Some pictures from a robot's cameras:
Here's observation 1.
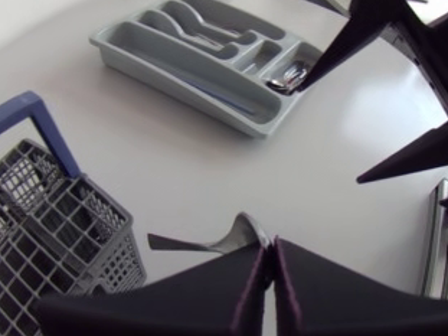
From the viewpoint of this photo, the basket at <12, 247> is 20 cm away.
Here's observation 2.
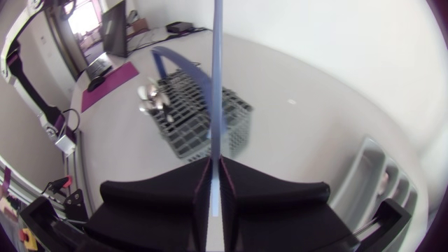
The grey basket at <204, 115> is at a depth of 26 cm.
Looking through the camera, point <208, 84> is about 18 cm away.
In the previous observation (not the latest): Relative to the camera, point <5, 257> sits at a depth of 20 cm.
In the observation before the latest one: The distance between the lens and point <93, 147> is 43 cm.
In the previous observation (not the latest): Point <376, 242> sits 37 cm from the camera.
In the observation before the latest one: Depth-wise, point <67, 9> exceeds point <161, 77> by 24 cm.
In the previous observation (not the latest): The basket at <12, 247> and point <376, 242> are 39 cm apart.
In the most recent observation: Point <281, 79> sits 51 cm from the camera.
